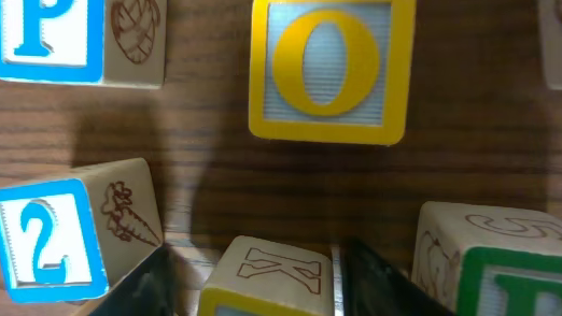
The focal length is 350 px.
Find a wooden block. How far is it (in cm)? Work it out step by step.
Position in the image: (268, 293)
Opposite edges: (204, 289), (332, 289)
Size in the image = 332 − 204 = 128 px
Physical size ≈ 3.0 cm
Distance from the camera = focal length × physical size ÷ size in the image = 350 × 3.0 ÷ 128 = 8.2 cm
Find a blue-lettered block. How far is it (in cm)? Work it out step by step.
Position in the image: (74, 219)
Opposite edges: (65, 174), (91, 298)
Size in the image = √((91 − 65)² + (298 − 174)²) = 127 px
Physical size ≈ 3.1 cm
Distance from the camera = focal length × physical size ÷ size in the image = 350 × 3.1 ÷ 127 = 8.5 cm
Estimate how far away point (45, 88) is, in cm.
11.4
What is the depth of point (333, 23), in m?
0.065
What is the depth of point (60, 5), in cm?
7.6
